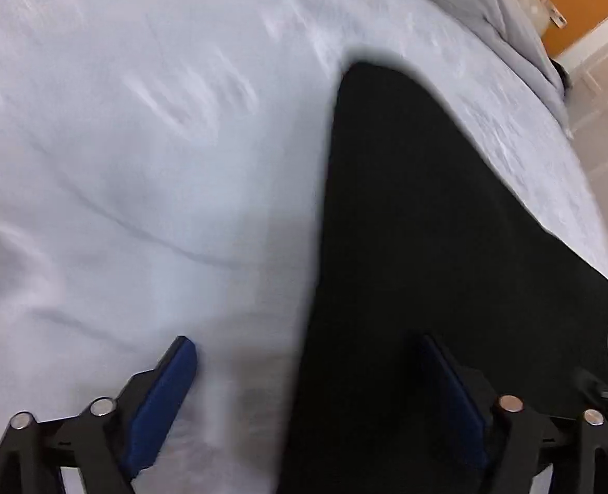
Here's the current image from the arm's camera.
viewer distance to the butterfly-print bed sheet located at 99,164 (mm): 126
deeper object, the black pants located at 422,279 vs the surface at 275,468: black pants located at 422,279
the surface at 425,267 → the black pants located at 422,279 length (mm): 7
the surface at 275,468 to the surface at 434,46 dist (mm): 572
